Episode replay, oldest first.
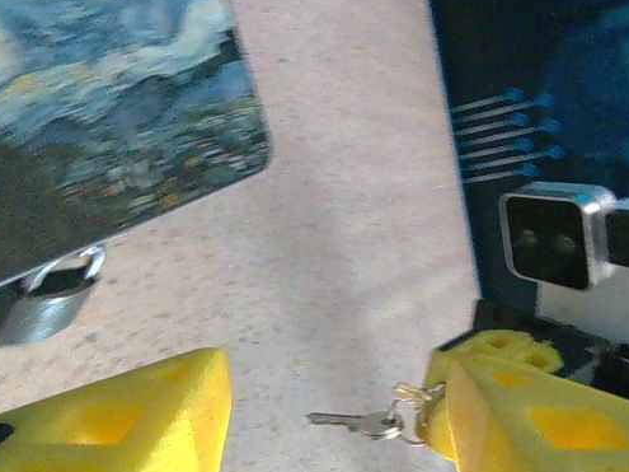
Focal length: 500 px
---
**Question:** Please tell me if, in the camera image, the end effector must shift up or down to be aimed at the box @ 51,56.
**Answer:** Up

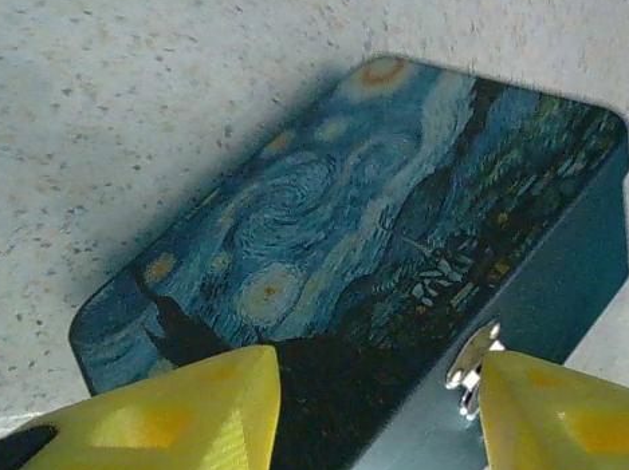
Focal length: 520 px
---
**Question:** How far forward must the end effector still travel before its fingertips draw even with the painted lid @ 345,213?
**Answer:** 8.2 cm

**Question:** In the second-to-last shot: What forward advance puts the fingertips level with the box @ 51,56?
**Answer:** 7.6 cm

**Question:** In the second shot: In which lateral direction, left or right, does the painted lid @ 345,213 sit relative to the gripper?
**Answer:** Left

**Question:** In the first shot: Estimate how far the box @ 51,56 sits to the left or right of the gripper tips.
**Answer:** 8.4 cm left

